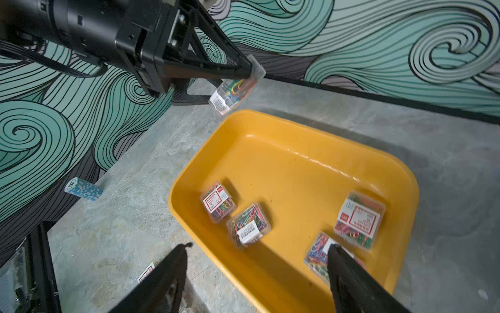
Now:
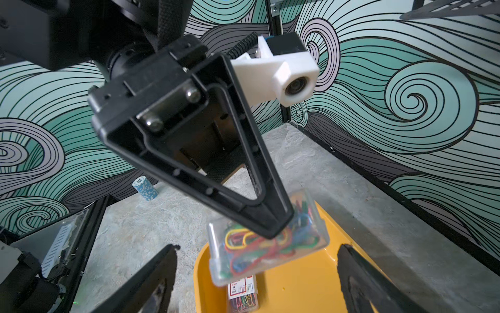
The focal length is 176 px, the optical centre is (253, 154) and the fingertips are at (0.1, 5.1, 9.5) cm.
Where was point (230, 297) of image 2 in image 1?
[210, 212]
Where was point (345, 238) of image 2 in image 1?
[286, 122]
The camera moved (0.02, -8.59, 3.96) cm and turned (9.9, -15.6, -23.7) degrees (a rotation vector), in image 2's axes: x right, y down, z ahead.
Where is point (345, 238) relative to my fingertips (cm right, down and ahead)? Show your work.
In image 1: (286, 122)
Lens distortion: small, but non-square pixels can throw off triangulation
Depth ≈ 27.8 cm
Right of the camera ≈ 14.5 cm
Down from the camera ≈ 12.3 cm
From the fingertips = (right, down, depth) − fingertips = (14.5, 12.3, 27.8) − (0.1, 5.1, 9.5) = (14.4, 7.2, 18.3) cm
Would the fingertips close on that exact spot? no
